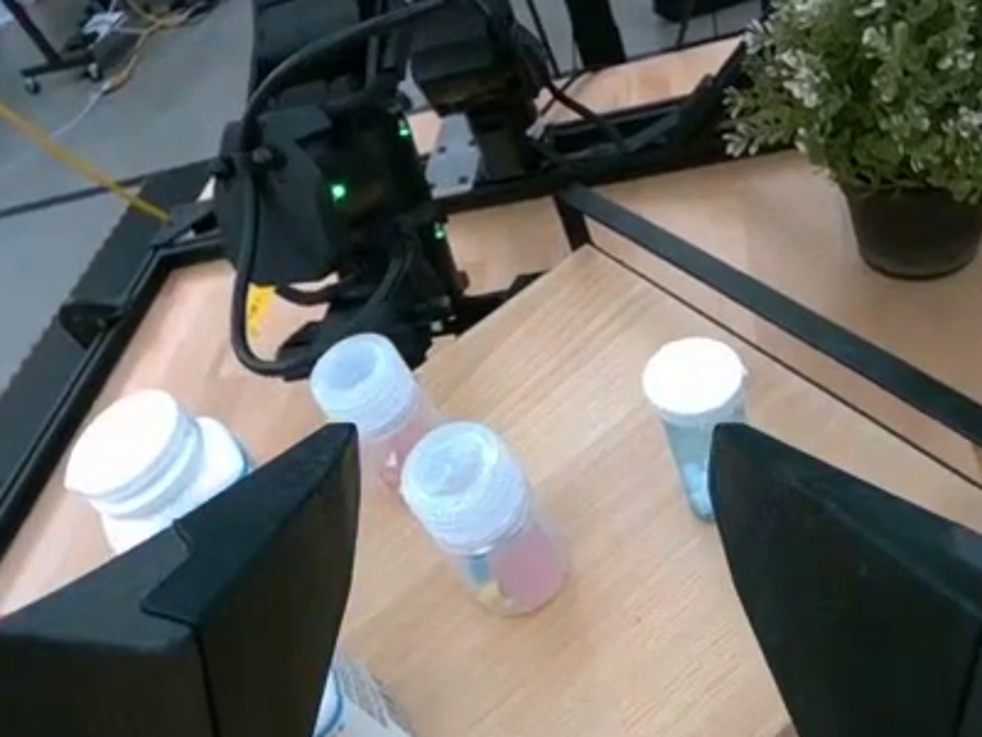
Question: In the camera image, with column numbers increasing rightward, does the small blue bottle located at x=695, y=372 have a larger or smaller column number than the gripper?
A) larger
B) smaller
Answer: A

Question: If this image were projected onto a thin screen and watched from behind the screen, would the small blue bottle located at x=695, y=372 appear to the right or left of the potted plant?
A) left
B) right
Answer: B

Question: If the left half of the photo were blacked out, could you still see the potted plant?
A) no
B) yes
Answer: B

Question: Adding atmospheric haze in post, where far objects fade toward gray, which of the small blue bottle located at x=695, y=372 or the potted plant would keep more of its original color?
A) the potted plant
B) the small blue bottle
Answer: B

